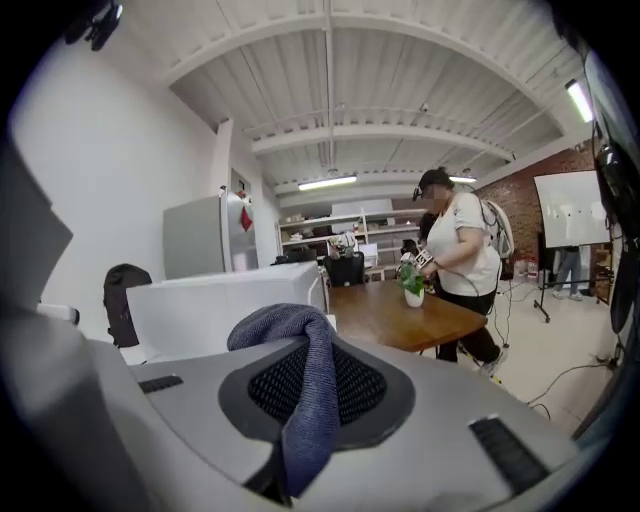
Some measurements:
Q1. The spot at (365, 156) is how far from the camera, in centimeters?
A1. Approx. 270.7 centimeters

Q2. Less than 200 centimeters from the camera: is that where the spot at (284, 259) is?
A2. No

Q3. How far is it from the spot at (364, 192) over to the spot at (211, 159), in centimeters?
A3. Approx. 347.9 centimeters

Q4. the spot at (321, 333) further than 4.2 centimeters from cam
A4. Yes

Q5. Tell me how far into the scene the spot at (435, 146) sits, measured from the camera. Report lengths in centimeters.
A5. Approx. 219.1 centimeters

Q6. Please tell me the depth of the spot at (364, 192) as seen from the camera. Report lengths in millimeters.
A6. Approx. 3768 millimeters

